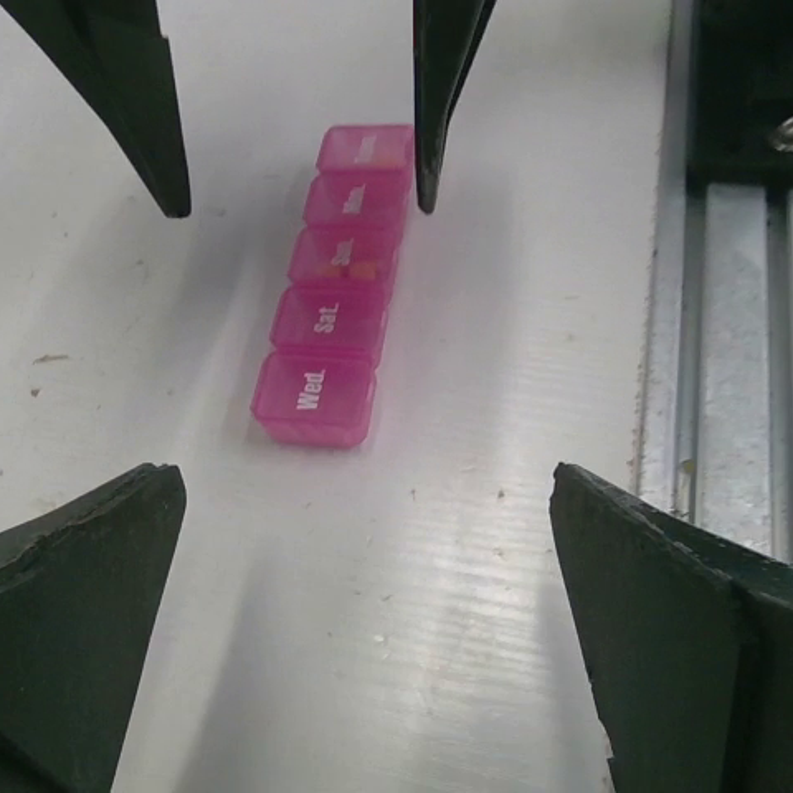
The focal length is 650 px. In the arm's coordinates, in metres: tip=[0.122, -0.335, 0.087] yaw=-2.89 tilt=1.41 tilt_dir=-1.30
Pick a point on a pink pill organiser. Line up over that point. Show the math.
Pink pill organiser: at (314, 397)
Spot straight below the gripper: (397, 566)
Offset right in the picture ≈ -0.023 m
Offset up in the picture ≈ 0.050 m
Picture right, in the arm's axes = (cos(yaw), sin(yaw)) = (cos(-2.89), sin(-2.89)) = (-0.969, -0.249)
Picture up, in the arm's axes = (-sin(yaw), cos(yaw)) = (0.249, -0.969)
Move = offset right × picture right + offset up × picture up = -0.023 × (-0.969, -0.249) + 0.050 × (0.249, -0.969) = (0.035, -0.043) m
New position = tip + move = (0.122, -0.335) + (0.035, -0.043) = (0.157, -0.378) m
Distance to move = √(0.035² + (-0.043)²) = 0.055 m
Already lined up (within 0.02 m)? 0.055 ≥ 0.02, so no
